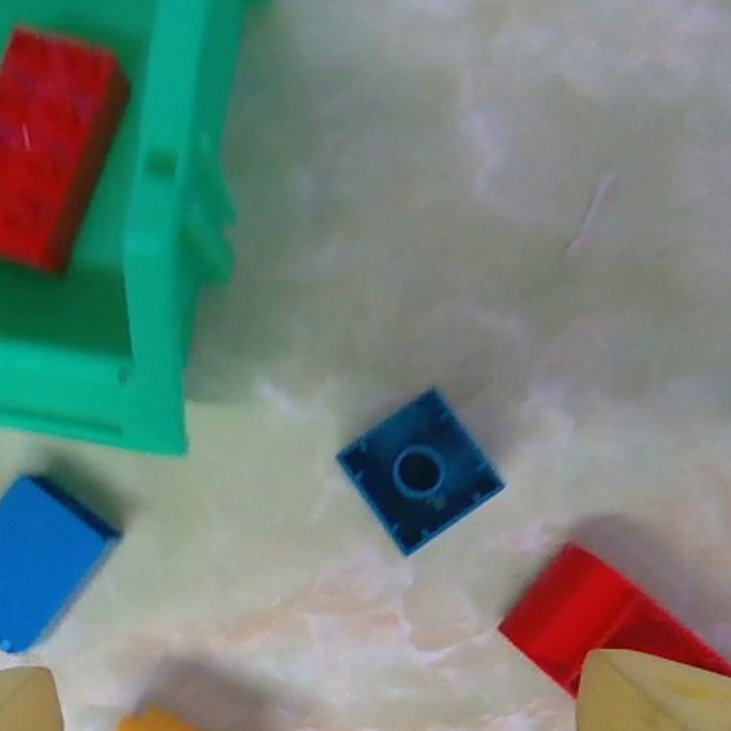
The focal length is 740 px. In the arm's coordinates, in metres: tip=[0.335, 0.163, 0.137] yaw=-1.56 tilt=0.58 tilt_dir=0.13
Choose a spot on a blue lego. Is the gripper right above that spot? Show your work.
Blue lego: pixel (419, 469)
Where the gripper would land: (349, 591)
Error right in the picture ≈ 0.019 m
Error up in the picture ≈ 0.033 m
Picture right, in the arm's axes = (cos(yaw), sin(yaw)) = (cos(-1.56), sin(-1.56)) = (0.011, -1.000)
Picture up, in the arm's axes = (-sin(yaw), cos(yaw)) = (1.000, 0.011)
Move = error right × picture right + error up × picture up = 0.019 × (0.011, -1.000) + 0.033 × (1.000, 0.011) = (0.033, -0.019) m
Goal = tip + move = (0.335, 0.163) + (0.033, -0.019) = (0.368, 0.144) m
Length of the move = √(0.033² + (-0.019)²) = 0.038 m
Lined up (within 0.02 m)? 0.038 ≥ 0.02, so no
